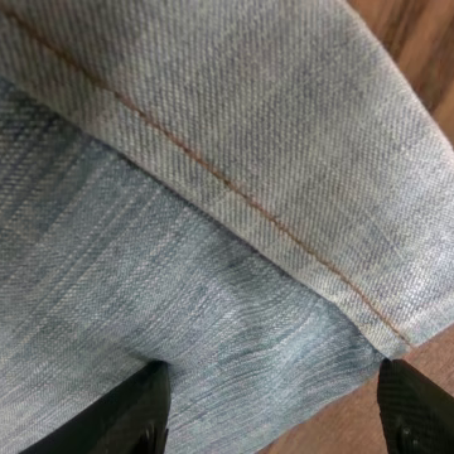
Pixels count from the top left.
Query: I'm the arm. In my wrist camera, how far is the denim @ column 61, row 276 above or below where I'm pointing?
(a) 3.5 cm down
(b) 3.5 cm up
Result: (b) 3.5 cm up
Query: For alignment with the denim @ column 61, row 276, what lateral step should the arm take?
(a) 3.6 cm to the left
(b) 3.6 cm to the right
Result: (a) 3.6 cm to the left
